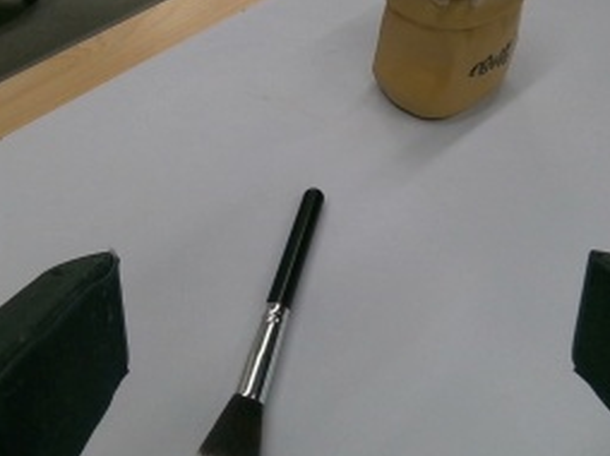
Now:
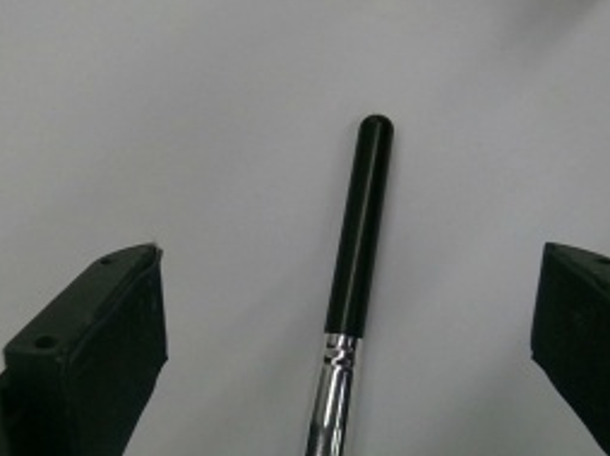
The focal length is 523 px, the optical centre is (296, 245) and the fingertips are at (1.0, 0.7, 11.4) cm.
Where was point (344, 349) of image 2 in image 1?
[278, 312]
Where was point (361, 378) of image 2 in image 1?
[289, 338]
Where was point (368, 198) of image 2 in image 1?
[303, 232]
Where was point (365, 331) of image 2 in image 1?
[295, 311]
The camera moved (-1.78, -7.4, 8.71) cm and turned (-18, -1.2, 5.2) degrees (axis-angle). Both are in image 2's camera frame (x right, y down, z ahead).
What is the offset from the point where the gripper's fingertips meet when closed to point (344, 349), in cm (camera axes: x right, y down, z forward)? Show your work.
In image 1: (278, 312)
Lens distortion: small
Corrected for the turn = (278, 312) rotated by (18, 1.2, -5.2) degrees = (288, 147)
Parallax in y = 147 − 349 = -202 px
Pixels from centre = 147 − 245 = -98 px
Depth = (focal length × move down − pixels from centre × move ahead) / parallax = (523 × (-7.4) − (-98) × 8.71) / (-202) = (-3870.2 − (-853.58)) / (-202) = -3016.62 / (-202) = 14.9 cm
Right of the camera = (x − centre x) × depth / focal length = (344 − 296) × 14.9 / 523 = 1.4 cm
Down from the camera = (y − centre y) × depth / focal length = (349 − 245) × 14.9 / 523 = 3.0 cm
From the fingertips = (right, down, depth) − fingertips = (1.4, 3.0, 14.9) − (1.0, 0.7, 11.4) = (0.4, 2.3, 3.5) cm
Between the fingers? no
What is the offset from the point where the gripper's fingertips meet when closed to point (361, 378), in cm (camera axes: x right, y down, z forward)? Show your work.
In image 1: (289, 338)
Lens distortion: small
Corrected for the turn = (289, 338) rotated by (18, 1.2, -5.2) degrees = (301, 172)
Parallax in y = 172 − 378 = -206 px
Pixels from centre = 172 − 245 = -73 px
Depth = (focal length × move down − pixels from centre × move ahead) / parallax = (523 × (-7.4) − (-73) × 8.71) / (-206) = (-3870.2 − (-635.83)) / (-206) = -3234.37 / (-206) = 15.7 cm
Right of the camera = (x − centre x) × depth / focal length = (361 − 296) × 15.7 / 523 = 2.0 cm
Down from the camera = (y − centre y) × depth / focal length = (378 − 245) × 15.7 / 523 = 4.0 cm
From the fingertips = (right, down, depth) − fingertips = (2.0, 4.0, 15.7) − (1.0, 0.7, 11.4) = (1.0, 3.3, 4.3) cm
Between the fingers? no
